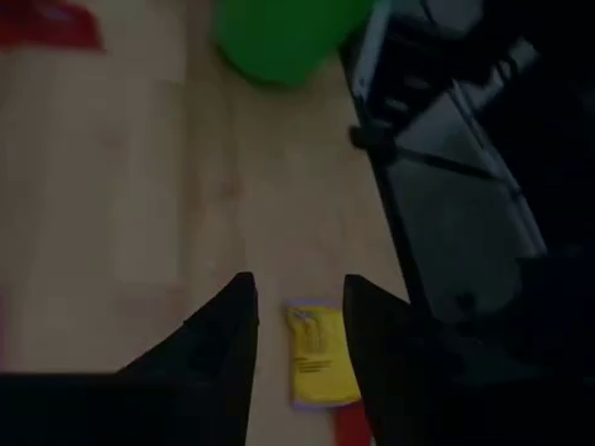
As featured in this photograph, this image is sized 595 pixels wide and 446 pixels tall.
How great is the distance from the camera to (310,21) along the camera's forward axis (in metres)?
0.33

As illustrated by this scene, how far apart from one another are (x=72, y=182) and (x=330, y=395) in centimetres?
22.2

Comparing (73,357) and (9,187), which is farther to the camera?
(9,187)

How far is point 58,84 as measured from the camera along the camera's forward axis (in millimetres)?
292

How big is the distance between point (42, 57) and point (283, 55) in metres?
0.20

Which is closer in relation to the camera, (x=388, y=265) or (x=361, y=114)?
(x=388, y=265)

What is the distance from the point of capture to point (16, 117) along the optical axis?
0.26 meters

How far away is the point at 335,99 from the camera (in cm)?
45.0

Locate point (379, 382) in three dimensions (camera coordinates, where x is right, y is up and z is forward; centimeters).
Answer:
(1.7, -3.3, 8.3)

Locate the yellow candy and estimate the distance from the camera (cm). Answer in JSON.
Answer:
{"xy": [311, 356], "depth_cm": 26.6}

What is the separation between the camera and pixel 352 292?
10.0 cm

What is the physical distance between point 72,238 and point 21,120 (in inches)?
3.83

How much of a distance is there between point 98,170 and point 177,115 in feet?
0.29

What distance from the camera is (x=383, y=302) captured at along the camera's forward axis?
89 mm

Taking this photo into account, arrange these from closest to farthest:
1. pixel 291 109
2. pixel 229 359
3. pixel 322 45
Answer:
1. pixel 229 359
2. pixel 322 45
3. pixel 291 109

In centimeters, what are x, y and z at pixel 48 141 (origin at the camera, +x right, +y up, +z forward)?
(-17.3, 5.7, 26.6)

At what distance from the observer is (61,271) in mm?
230

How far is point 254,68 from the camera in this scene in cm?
38.2
